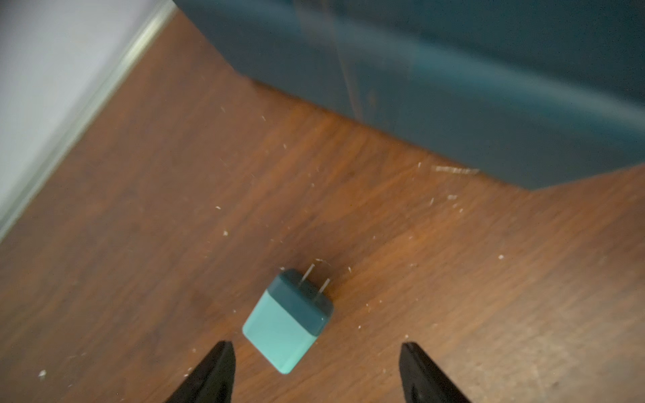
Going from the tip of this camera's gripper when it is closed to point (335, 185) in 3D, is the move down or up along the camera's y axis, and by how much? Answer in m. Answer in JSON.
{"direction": "up", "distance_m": 0.067}

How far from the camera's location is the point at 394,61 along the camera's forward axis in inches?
3.10

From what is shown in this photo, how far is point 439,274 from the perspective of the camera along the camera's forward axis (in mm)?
139

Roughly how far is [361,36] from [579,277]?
163 mm

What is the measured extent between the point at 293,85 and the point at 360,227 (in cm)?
9.5

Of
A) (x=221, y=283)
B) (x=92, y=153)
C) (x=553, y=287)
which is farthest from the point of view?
(x=92, y=153)

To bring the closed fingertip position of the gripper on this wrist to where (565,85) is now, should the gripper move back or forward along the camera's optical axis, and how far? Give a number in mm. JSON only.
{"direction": "back", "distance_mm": 34}

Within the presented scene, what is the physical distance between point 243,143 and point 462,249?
167mm

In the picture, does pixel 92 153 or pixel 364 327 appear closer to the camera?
pixel 364 327

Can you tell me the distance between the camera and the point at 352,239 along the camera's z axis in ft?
0.497

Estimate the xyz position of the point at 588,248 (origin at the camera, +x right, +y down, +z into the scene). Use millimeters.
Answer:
(146, 19, 123)

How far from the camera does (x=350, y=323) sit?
149 millimetres

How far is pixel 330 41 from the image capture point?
86 mm

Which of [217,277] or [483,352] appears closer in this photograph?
[483,352]

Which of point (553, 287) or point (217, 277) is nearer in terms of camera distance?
point (553, 287)

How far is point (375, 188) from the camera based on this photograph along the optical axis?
150mm

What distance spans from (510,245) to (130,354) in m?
0.292

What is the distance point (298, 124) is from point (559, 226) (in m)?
0.170

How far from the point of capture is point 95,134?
214 mm

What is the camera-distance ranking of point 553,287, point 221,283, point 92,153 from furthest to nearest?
point 92,153 → point 221,283 → point 553,287

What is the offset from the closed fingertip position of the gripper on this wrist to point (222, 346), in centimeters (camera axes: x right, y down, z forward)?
(-3.9, 0.0, -0.6)

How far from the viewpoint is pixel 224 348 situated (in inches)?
3.42

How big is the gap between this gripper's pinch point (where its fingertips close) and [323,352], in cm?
6.8

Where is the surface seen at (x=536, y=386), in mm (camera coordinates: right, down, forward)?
(121, 92, 126)

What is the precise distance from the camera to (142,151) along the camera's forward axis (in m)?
0.200

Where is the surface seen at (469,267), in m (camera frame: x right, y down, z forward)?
(0.089, 0.032, 0.135)

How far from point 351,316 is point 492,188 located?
11.4 cm
